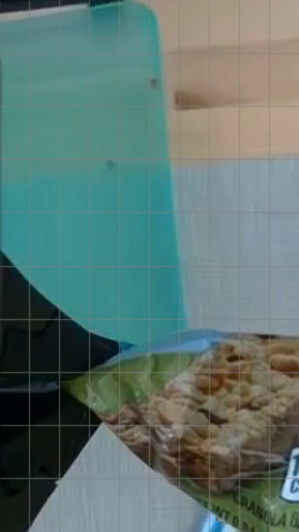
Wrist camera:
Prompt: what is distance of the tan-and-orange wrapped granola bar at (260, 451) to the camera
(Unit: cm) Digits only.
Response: 7.6

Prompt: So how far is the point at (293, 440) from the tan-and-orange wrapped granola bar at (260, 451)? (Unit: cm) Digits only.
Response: 0.6

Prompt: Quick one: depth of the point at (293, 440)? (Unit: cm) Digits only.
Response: 7.5

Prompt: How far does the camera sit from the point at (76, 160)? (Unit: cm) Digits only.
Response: 40.0

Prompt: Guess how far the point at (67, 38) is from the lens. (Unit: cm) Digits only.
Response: 41.4

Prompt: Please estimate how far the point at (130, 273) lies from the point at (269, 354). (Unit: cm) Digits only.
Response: 30.4

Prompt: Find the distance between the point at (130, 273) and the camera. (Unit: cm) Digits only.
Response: 38.2

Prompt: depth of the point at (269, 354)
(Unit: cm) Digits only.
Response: 8.0

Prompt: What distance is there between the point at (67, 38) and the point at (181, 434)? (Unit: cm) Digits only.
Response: 39.7

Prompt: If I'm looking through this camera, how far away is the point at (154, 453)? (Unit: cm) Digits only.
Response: 8.2

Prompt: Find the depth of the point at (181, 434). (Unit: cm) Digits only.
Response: 8.1

